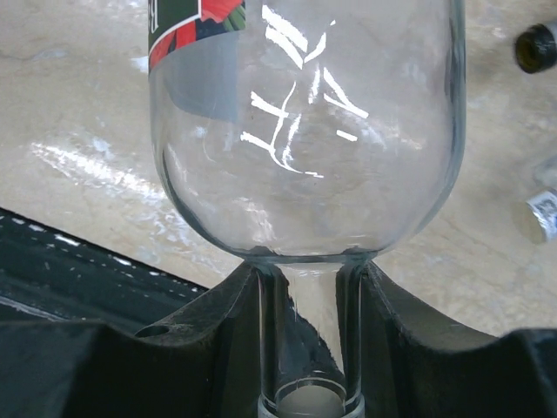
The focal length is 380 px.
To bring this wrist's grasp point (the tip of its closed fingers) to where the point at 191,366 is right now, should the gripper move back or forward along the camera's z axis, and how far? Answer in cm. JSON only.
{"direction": "back", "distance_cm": 9.5}

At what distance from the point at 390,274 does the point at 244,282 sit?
0.724 feet

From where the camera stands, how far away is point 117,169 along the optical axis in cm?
29.3

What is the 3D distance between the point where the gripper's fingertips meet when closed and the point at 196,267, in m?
0.176

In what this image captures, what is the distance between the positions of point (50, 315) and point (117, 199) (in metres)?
0.105

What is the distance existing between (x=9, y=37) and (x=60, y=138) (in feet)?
0.239

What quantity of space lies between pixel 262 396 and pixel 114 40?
0.862 feet

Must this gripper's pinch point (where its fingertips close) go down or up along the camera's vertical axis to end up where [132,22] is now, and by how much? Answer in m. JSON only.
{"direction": "up", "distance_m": 0.159}

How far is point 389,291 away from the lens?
0.099 m

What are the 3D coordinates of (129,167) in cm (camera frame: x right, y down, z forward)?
(-11.0, -3.1, 29.3)

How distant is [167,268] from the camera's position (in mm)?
305

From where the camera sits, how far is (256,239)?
14.9cm

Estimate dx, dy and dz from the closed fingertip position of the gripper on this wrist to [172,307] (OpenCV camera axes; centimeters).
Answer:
(-9.5, 5.0, 15.9)

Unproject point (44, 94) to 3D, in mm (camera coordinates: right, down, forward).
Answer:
(-166, -82, 286)

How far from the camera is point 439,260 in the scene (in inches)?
11.72

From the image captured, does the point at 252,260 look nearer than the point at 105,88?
Yes

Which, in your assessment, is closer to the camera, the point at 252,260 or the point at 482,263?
the point at 252,260

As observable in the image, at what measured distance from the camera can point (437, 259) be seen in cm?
29.7

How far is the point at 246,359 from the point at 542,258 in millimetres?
306

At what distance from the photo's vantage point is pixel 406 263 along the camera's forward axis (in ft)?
0.981

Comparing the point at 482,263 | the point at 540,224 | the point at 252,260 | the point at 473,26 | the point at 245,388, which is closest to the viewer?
the point at 245,388

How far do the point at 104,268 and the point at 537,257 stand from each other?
350mm

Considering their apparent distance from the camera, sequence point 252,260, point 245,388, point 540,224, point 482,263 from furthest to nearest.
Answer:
point 482,263 → point 540,224 → point 252,260 → point 245,388

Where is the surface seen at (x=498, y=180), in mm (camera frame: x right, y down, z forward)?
(175, -23, 284)

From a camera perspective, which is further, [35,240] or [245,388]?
[35,240]

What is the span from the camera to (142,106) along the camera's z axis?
0.284 meters

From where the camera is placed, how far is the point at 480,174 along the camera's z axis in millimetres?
284
